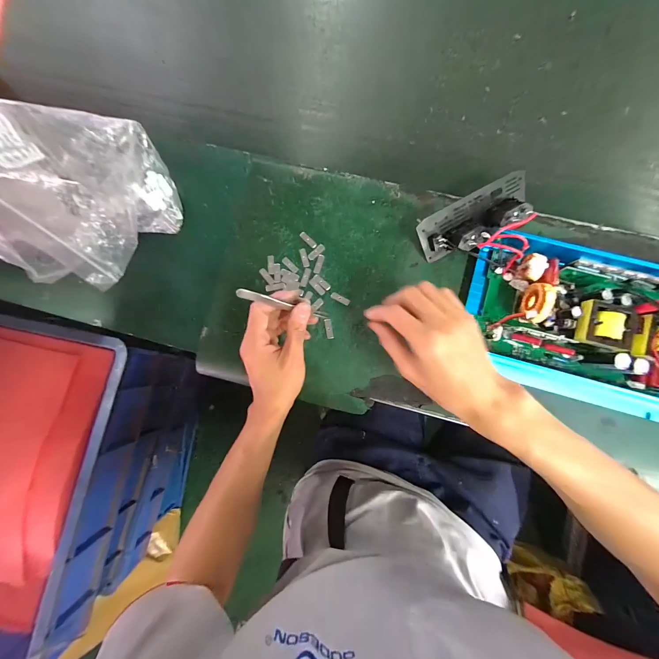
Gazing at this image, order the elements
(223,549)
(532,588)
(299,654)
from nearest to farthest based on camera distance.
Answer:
1. (299,654)
2. (223,549)
3. (532,588)

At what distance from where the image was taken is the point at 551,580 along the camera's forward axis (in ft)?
2.645

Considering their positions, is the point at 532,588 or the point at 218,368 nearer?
the point at 218,368

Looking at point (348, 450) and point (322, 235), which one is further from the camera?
point (348, 450)

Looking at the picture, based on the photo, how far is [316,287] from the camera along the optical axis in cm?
37.1

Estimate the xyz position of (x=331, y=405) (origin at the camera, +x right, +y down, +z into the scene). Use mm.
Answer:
(3, 98, 364)

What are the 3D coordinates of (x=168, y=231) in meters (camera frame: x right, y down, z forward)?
(-0.219, -0.134, 0.383)

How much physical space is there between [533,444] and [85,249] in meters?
0.450

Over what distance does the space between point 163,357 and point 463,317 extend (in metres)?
0.656

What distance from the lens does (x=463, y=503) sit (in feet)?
1.507

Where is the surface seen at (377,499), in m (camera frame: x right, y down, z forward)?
(0.071, 0.252, 0.418)

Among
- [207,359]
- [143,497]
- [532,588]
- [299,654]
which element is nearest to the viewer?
[299,654]

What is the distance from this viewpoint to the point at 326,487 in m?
0.437

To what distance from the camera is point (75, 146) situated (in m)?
0.299

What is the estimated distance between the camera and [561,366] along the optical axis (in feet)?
1.071

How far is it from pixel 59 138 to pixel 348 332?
37.0cm

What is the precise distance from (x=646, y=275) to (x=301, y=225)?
0.402 m

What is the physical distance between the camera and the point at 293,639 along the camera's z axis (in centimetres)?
22.2

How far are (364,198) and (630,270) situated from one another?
0.315 metres

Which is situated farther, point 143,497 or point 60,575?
point 143,497

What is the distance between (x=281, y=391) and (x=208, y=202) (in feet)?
0.934

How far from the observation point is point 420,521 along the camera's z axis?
0.389 metres

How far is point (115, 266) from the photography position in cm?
29.8
